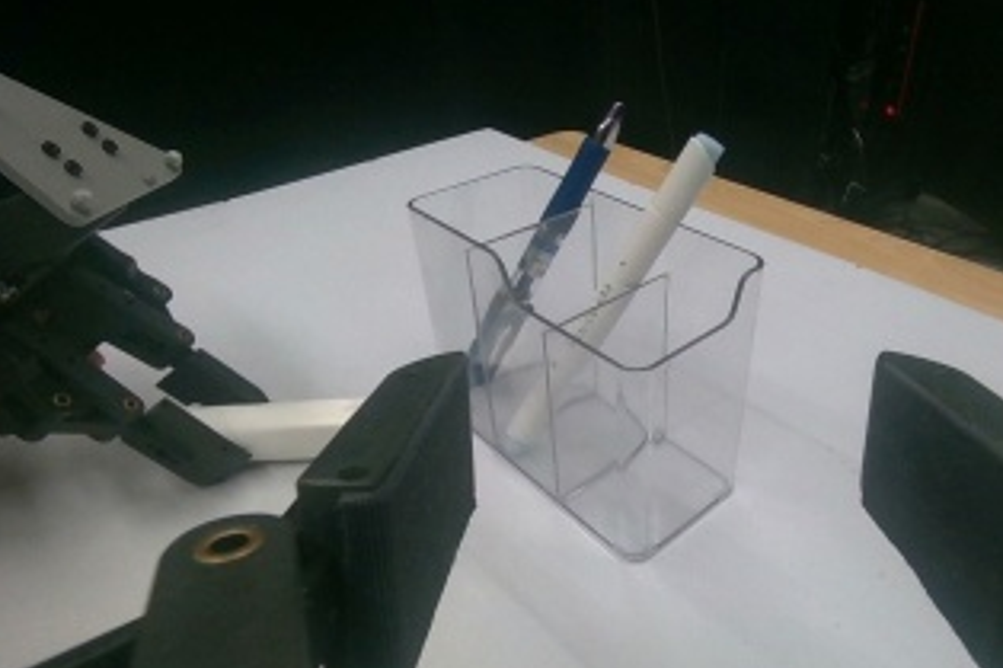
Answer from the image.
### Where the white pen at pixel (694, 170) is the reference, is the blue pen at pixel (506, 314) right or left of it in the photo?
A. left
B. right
A.

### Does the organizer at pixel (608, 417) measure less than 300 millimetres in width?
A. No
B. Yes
B.

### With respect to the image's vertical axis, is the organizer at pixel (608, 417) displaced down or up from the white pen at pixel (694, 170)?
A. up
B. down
B.

